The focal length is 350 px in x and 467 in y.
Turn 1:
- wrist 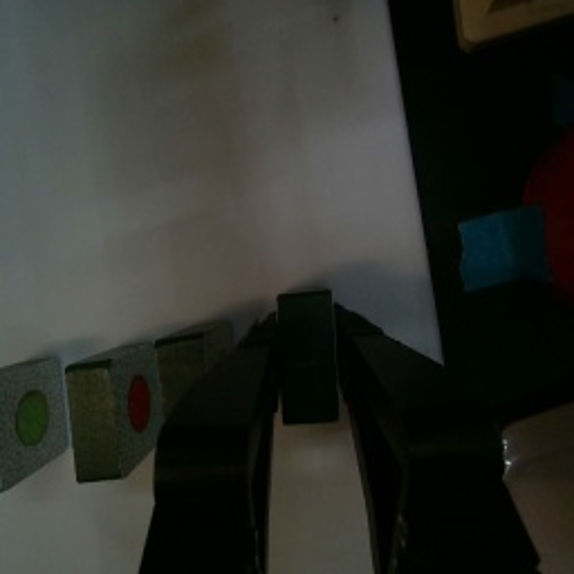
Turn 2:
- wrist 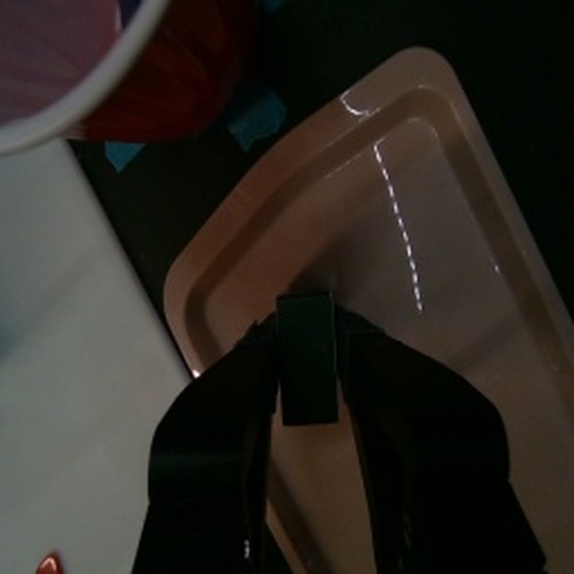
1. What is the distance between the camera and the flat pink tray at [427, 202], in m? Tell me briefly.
Depth: 0.157 meters.
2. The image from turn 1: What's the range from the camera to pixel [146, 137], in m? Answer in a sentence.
The depth is 0.170 meters.
